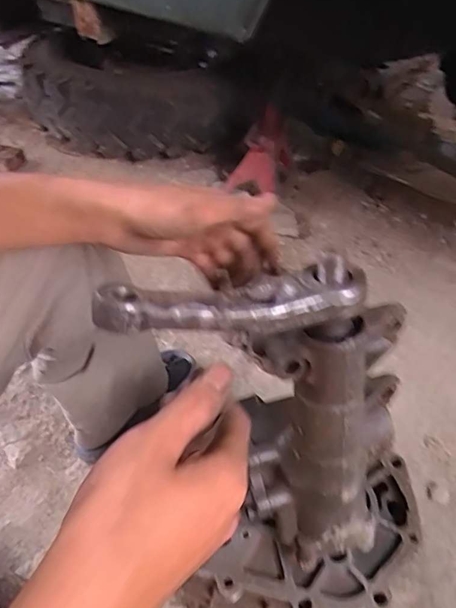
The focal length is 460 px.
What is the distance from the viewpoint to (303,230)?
113.5 cm

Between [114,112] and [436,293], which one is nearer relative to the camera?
[436,293]

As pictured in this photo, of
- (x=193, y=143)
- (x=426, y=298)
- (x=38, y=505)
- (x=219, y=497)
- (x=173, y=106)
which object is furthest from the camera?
(x=193, y=143)

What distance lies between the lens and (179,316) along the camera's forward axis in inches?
10.34

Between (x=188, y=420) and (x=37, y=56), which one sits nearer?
(x=188, y=420)

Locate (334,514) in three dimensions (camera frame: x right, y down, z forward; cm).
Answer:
(9.1, 18.0, 39.5)

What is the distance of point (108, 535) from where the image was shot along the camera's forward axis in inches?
6.96

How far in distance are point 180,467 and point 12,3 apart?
824 millimetres

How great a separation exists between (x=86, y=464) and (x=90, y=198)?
1.901ft

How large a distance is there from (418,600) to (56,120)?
4.353ft

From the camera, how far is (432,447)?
800 millimetres

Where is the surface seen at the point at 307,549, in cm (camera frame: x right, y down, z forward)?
(7.1, 22.1, 41.5)

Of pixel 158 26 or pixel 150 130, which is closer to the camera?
pixel 150 130

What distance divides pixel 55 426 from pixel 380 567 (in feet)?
1.915

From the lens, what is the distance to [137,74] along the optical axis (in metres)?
1.275

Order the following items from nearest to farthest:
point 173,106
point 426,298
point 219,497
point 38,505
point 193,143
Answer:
point 219,497, point 38,505, point 426,298, point 173,106, point 193,143

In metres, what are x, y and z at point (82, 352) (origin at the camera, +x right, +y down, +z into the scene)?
(-0.170, 0.056, 0.541)

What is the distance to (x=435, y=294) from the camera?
101.4 centimetres

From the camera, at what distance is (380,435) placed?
1.456ft

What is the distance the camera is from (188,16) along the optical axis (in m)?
0.587

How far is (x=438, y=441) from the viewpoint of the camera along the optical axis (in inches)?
31.87

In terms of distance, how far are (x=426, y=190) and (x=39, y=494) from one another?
4.134ft
